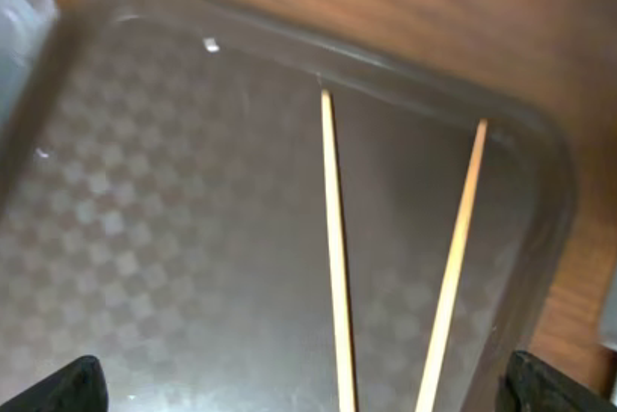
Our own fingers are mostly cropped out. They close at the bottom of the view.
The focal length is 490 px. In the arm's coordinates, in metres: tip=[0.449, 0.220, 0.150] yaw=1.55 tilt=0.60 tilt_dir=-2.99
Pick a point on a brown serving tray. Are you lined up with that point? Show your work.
Brown serving tray: at (139, 258)
Spot straight below the gripper: (332, 337)
Offset right in the picture ≈ -0.106 m
Offset up in the picture ≈ 0.041 m
Picture right, in the arm's axes = (cos(yaw), sin(yaw)) = (cos(1.55), sin(1.55)) = (0.021, 1.000)
Picture up, in the arm's axes = (-sin(yaw), cos(yaw)) = (-1.000, 0.021)
Move = offset right · picture right + offset up · picture up = -0.106 · (0.021, 1.000) + 0.041 · (-1.000, 0.021) = (-0.043, -0.105) m
Target = tip + move = (0.449, 0.220) + (-0.043, -0.105) = (0.406, 0.115) m
Distance to move = √((-0.043)² + (-0.105)²) = 0.113 m
Lined up (within 0.02 m)? 0.113 ≥ 0.02, so no
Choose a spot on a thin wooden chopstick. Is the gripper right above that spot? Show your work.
Thin wooden chopstick: at (460, 230)
Spot straight below the gripper: (332, 337)
Offset right in the picture ≈ 0.066 m
Offset up in the picture ≈ 0.054 m
Picture right, in the arm's axes = (cos(yaw), sin(yaw)) = (cos(1.55), sin(1.55)) = (0.021, 1.000)
Picture up, in the arm's axes = (-sin(yaw), cos(yaw)) = (-1.000, 0.021)
Move = offset right · picture right + offset up · picture up = 0.066 · (0.021, 1.000) + 0.054 · (-1.000, 0.021) = (-0.053, 0.067) m
Target = tip + move = (0.449, 0.220) + (-0.053, 0.067) = (0.396, 0.287) m
Distance to move = √((-0.053)² + 0.067²) = 0.085 m
Lined up (within 0.02 m)? 0.085 ≥ 0.02, so no
